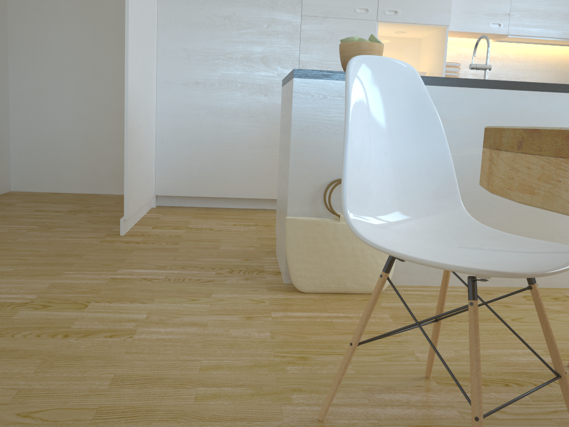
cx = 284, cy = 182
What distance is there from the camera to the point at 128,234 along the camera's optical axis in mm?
2984

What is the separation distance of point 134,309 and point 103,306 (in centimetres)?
12

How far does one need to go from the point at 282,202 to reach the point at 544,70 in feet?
11.6

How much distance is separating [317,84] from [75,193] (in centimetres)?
309

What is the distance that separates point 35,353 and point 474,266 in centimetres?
128

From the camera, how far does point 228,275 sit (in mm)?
2297

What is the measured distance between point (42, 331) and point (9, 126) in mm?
3281

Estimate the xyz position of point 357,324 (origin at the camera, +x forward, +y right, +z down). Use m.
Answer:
(1.80, 0.27, 0.52)

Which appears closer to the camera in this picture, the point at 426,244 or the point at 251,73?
the point at 426,244

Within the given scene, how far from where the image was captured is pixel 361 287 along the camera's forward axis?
2.11m

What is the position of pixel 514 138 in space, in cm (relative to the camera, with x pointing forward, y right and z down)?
(45, 21, -4)

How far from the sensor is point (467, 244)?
1176 mm

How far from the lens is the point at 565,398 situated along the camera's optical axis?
1.08 meters

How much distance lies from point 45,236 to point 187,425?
208cm

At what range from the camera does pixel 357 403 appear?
1287 mm

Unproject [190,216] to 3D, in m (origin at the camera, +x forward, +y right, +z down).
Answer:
(3.65, -0.69, 0.25)

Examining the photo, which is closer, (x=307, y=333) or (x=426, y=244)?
(x=426, y=244)

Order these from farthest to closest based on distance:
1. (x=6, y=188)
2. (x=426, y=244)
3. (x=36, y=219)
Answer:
(x=6, y=188) > (x=36, y=219) > (x=426, y=244)

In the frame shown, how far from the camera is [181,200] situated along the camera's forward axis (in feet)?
13.2

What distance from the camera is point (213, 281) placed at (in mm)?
2206

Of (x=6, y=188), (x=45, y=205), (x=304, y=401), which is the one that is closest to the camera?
(x=304, y=401)

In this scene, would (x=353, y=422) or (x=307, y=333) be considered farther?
(x=307, y=333)

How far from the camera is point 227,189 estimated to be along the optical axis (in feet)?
12.9
